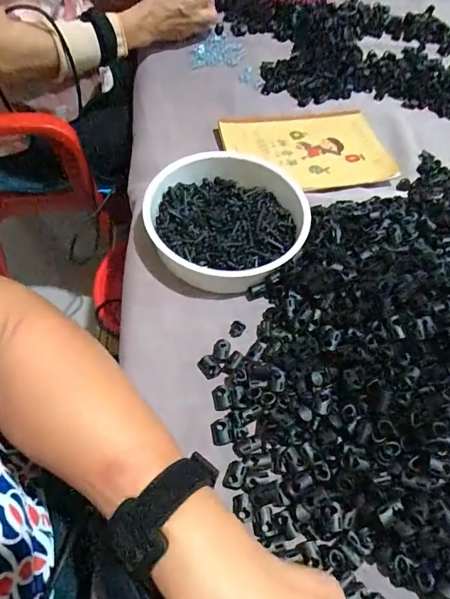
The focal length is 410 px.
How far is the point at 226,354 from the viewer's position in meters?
0.371

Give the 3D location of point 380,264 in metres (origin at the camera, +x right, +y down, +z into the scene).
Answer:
(0.144, -0.031, 0.384)

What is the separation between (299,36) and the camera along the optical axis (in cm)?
67.2

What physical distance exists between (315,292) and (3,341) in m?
0.260

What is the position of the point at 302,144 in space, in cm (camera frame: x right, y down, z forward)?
(10.2, -20.4, 54.8)

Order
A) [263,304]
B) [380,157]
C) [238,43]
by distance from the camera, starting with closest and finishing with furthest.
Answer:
1. [263,304]
2. [380,157]
3. [238,43]

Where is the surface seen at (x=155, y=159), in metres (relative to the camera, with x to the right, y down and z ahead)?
(-0.090, -0.182, 0.541)

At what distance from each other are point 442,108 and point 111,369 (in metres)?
0.621

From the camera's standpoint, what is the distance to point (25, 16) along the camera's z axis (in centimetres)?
51.6

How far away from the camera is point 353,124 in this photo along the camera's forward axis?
1.878 ft

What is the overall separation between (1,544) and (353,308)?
32.6 cm

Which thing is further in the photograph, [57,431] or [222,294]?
[222,294]

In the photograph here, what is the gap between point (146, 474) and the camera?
0.236 m

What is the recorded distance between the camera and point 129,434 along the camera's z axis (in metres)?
0.250

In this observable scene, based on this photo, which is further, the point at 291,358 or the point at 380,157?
the point at 380,157

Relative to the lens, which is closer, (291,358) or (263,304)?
(291,358)

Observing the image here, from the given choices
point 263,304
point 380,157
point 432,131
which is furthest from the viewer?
point 432,131

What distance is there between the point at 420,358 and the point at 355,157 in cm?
31.3

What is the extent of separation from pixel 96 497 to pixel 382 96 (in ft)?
2.167

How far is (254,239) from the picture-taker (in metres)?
0.421

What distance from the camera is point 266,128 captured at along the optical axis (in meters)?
0.567

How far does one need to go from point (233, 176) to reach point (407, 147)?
10.87 inches

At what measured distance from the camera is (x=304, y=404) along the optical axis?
13.13 inches
